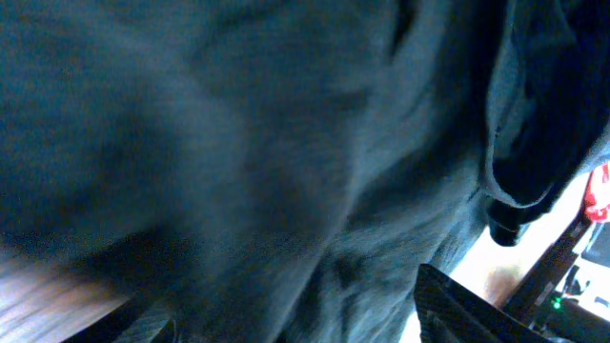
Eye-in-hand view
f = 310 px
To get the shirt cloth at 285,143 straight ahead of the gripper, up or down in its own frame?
The gripper should go up.

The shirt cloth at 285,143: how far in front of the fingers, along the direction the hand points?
0.015 m ahead.

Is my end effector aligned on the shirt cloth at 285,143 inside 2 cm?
No.

